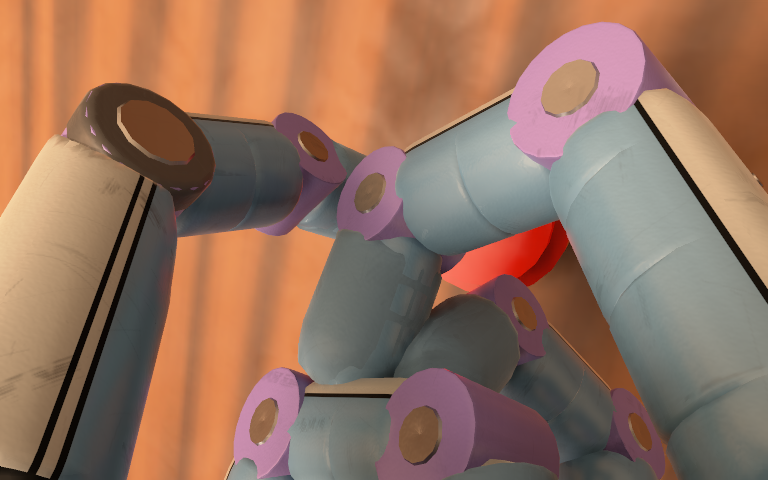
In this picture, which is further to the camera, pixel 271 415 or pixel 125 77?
pixel 125 77

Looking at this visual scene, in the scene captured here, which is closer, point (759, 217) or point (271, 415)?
point (759, 217)

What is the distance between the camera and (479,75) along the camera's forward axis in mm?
204

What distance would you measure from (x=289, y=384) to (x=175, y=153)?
0.157 feet

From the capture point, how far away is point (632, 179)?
0.071 metres

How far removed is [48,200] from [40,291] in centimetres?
1.6

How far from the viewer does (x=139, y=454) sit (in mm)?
322

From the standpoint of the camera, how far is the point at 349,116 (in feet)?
0.744

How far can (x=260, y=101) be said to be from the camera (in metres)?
0.241

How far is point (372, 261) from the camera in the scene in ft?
0.348

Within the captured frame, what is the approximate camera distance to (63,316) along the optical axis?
0.210 ft

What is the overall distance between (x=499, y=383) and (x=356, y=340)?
30 millimetres

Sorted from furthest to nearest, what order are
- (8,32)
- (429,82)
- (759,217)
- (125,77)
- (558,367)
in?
(8,32)
(125,77)
(429,82)
(558,367)
(759,217)

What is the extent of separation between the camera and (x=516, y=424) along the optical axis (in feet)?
0.280

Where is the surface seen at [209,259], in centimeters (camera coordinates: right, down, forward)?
(-7.8, 0.9, 27.1)

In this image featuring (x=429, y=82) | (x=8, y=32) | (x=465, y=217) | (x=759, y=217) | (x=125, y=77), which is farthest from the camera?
(x=8, y=32)

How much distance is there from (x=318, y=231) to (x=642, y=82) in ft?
0.273

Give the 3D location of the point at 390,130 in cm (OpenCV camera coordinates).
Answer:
(0.2, -4.0, 22.2)

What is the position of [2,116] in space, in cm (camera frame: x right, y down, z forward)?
(-19.1, -6.2, 30.3)

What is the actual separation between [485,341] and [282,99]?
155 mm

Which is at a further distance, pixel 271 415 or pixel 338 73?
pixel 338 73

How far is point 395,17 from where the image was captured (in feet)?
0.692
